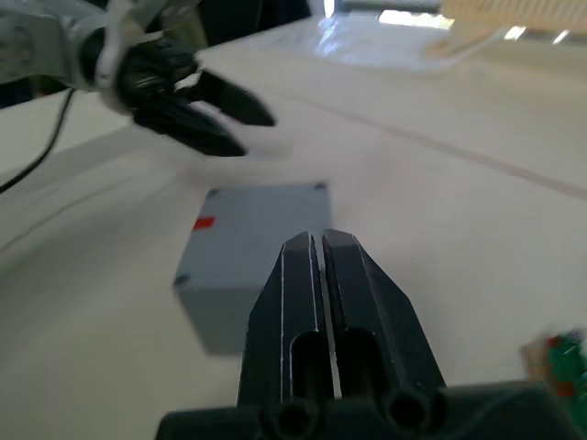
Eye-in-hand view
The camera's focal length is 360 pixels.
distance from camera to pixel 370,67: 51 centimetres.
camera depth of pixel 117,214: 28 centimetres.
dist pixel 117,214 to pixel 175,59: 12 centimetres.
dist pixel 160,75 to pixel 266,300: 23 centimetres.
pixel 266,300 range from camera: 7 centimetres.
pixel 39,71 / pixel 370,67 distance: 40 centimetres.
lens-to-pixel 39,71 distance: 24 centimetres.
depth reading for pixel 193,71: 27 centimetres.
